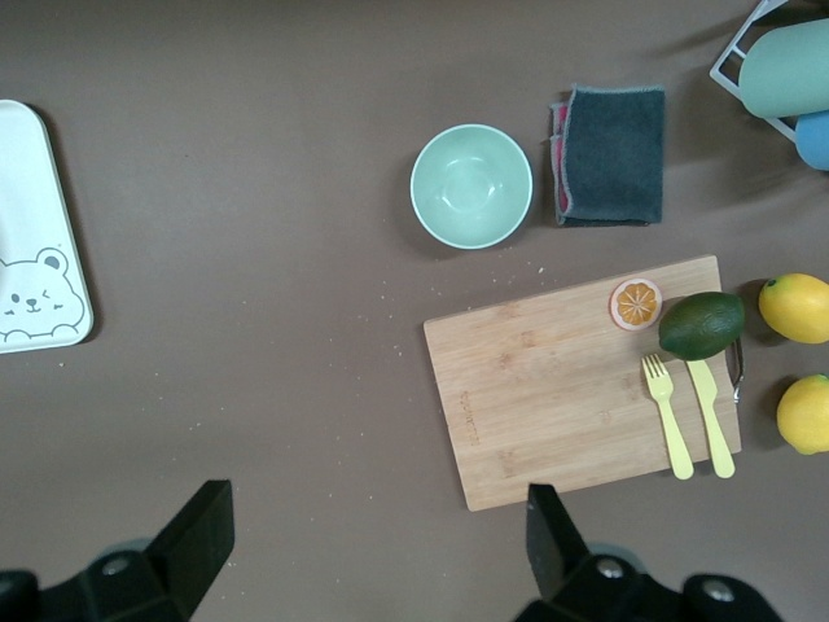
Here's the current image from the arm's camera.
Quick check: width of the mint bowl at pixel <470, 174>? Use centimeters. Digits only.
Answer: 11.9
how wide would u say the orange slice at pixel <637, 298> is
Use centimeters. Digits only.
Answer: 5.5
